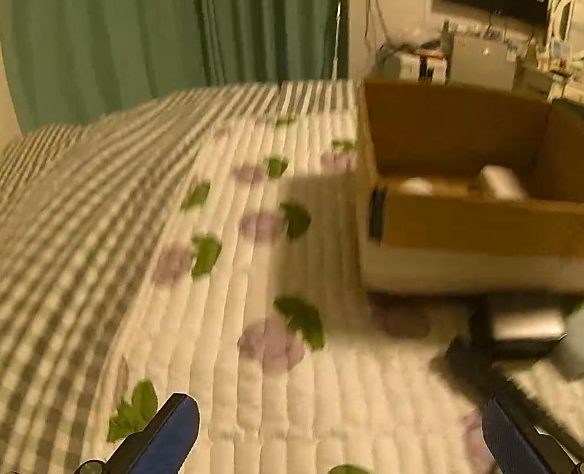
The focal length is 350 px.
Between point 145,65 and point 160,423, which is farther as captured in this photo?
point 145,65

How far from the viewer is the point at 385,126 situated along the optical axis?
333mm

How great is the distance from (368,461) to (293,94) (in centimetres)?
57.0

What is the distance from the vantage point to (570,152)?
0.840ft

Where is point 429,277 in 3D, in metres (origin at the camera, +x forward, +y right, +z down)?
(0.216, 0.091, 0.025)

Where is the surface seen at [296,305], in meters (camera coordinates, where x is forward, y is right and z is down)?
(0.238, 0.003, 0.048)

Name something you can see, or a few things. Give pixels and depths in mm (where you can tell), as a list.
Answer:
- mirror (577, 29)
- floral quilt (264, 420): 171 mm

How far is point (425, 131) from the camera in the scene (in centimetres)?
33.2

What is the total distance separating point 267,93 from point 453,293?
1.627ft

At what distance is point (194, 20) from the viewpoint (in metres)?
1.855

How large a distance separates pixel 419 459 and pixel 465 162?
0.314m

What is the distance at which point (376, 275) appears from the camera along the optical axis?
22.4cm

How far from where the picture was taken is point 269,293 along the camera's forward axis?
9.64 inches

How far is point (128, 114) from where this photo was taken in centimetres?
59.5

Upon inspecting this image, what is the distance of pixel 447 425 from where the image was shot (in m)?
0.165

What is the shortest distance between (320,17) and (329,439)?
2.343 m

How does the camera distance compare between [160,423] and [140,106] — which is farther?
[140,106]
